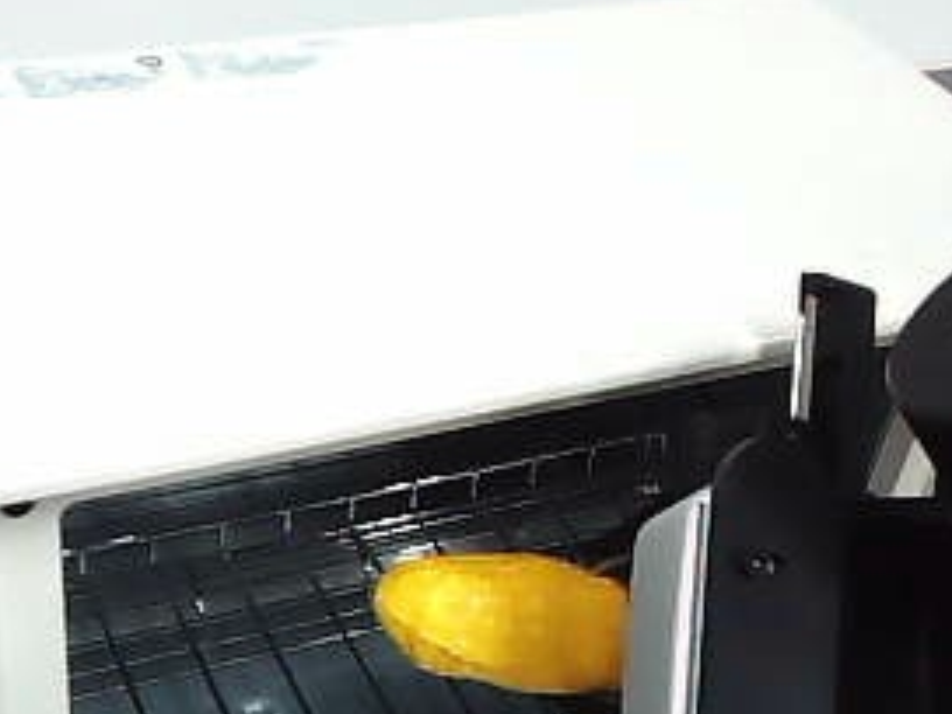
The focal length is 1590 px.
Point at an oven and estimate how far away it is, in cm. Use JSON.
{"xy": [334, 225], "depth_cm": 42.8}
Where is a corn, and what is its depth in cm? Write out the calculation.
Location: (505, 621)
Edges: (500, 554), (500, 687)
Size in the image = 687 − 554 = 133 px
Real size ≈ 2.9 cm
Distance from the camera = focal length × real size ÷ size in the image = 1590 × 2.9 ÷ 133 = 34.7 cm
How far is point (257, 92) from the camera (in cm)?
48.4
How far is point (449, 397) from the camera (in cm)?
37.2
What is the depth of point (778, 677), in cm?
27.0
